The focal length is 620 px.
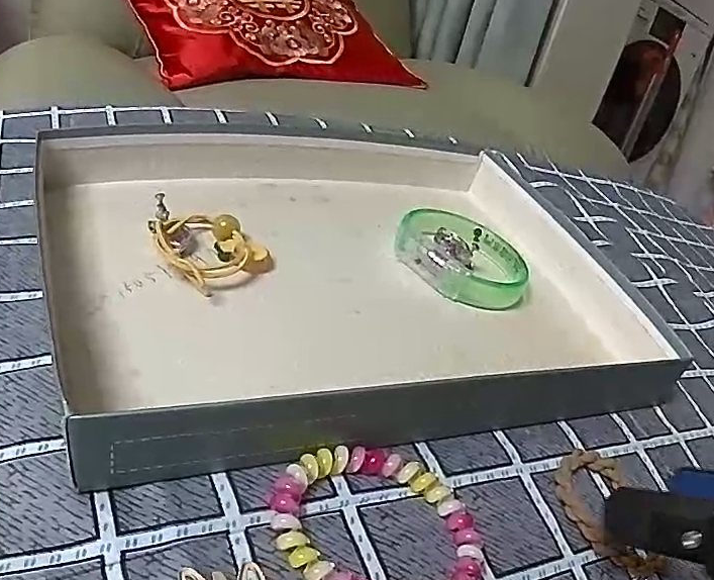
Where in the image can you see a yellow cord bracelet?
(210,243)

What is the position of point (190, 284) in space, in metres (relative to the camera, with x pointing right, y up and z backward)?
(-0.071, 0.004, -0.265)

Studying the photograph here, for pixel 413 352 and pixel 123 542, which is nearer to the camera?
pixel 123 542

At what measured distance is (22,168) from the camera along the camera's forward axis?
0.331 meters

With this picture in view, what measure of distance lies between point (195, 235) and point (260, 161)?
8.8cm

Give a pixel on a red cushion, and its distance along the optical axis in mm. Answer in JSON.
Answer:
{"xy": [255, 17], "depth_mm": 889}

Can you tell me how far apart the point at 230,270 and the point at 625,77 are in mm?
1822

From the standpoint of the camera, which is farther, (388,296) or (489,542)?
(388,296)

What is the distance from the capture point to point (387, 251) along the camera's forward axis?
1.102 ft

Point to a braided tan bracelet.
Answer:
(585, 487)

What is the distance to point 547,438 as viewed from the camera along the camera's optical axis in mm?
256

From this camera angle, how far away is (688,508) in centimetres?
14.9

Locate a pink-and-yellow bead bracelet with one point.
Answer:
[371,534]

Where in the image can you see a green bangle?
(462,258)

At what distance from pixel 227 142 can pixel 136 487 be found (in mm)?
226

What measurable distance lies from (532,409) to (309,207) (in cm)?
17.1

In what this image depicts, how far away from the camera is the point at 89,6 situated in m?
0.953

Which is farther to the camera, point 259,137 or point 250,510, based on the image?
point 259,137

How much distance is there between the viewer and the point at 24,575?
5.68 inches

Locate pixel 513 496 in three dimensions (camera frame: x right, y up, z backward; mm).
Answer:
(61, -74, -222)

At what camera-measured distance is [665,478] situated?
0.857 feet

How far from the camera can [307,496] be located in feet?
0.638

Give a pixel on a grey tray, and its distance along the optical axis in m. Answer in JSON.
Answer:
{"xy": [345, 436], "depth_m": 0.206}
